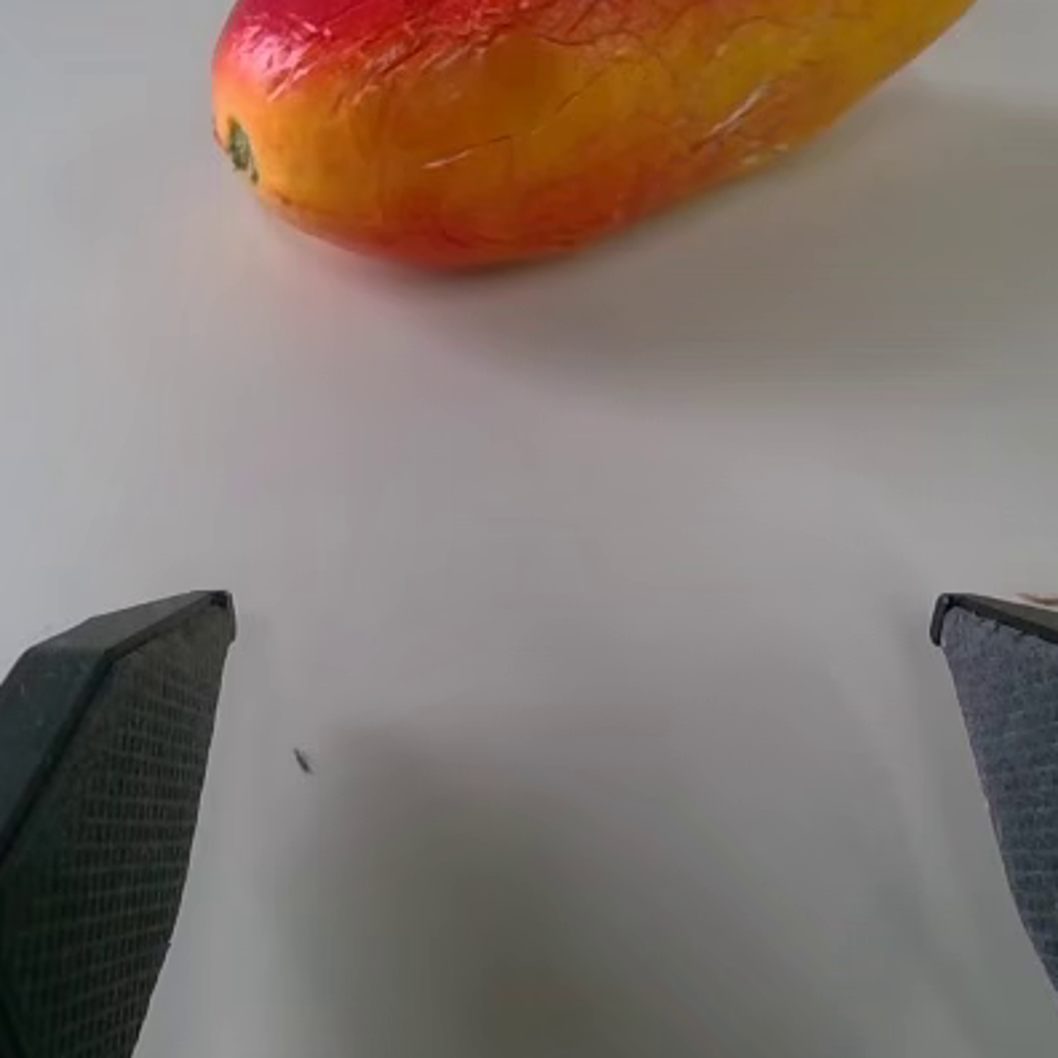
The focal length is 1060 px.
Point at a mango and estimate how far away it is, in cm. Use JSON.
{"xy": [597, 70], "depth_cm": 13.8}
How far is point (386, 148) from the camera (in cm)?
14.1
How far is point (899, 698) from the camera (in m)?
0.112
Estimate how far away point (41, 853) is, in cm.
6.3
